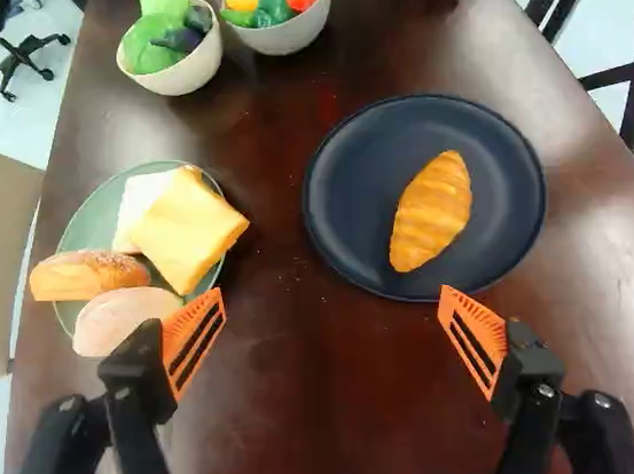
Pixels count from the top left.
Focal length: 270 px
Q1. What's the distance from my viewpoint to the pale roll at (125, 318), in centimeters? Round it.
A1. 28

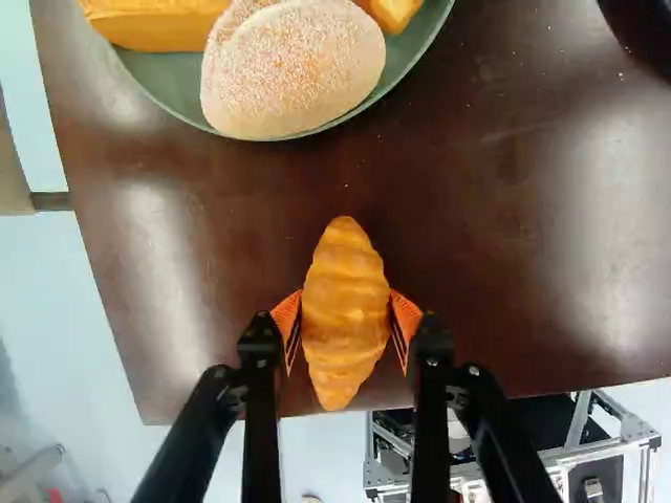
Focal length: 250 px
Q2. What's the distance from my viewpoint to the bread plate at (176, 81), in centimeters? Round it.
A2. 18

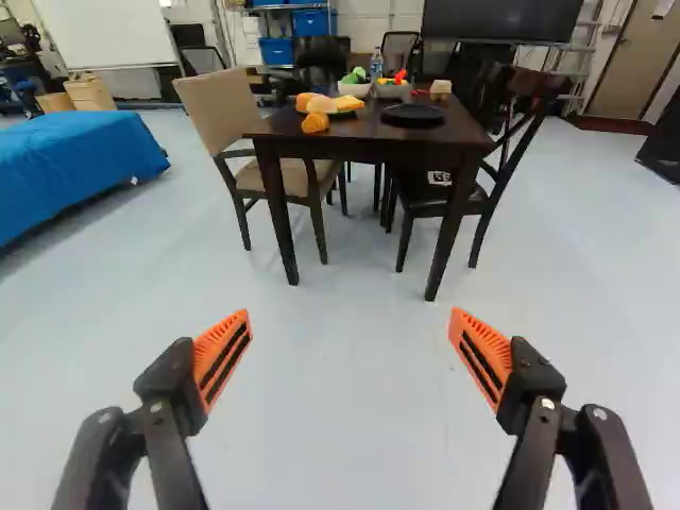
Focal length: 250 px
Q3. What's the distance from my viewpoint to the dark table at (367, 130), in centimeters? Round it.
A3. 85

